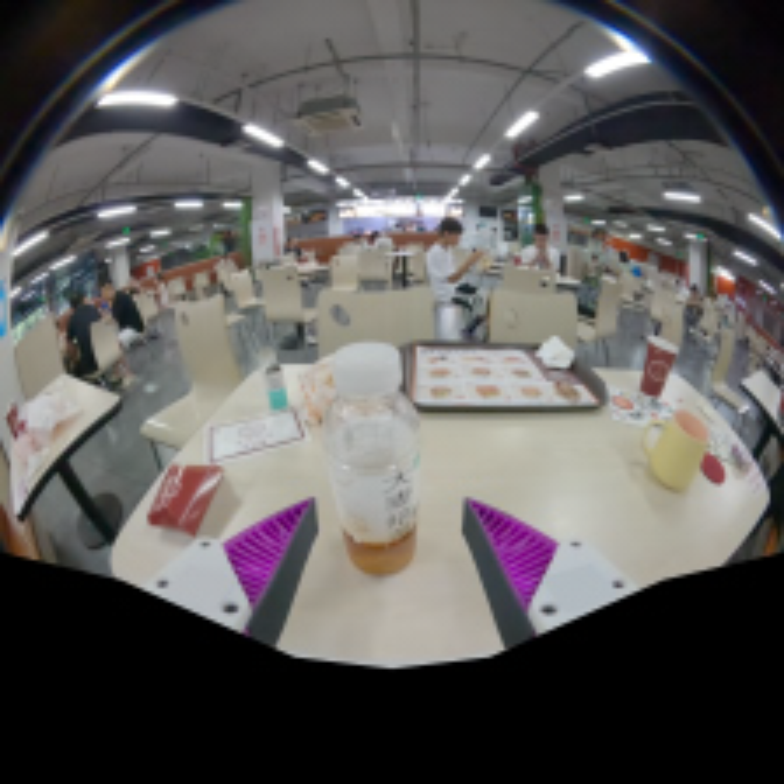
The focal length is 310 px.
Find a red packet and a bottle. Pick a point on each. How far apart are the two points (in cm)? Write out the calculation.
Red packet: at (187, 495), depth ~ 28.7 cm
Bottle: at (372, 432), depth ~ 17.9 cm
Offset across the image ~ 25.3 cm
Depth offset = 28.7 - 17.9 = 10.8 cm
Distance = sqrt(offset across the image**2 + depth offset**2) = sqrt(25.3**2 + 10.8**2) = 27.5 cm
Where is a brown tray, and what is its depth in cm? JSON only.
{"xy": [579, 372], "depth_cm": 58.4}
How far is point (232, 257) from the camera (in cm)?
671.3
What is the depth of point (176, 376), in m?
2.784
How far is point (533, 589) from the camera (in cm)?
7.0
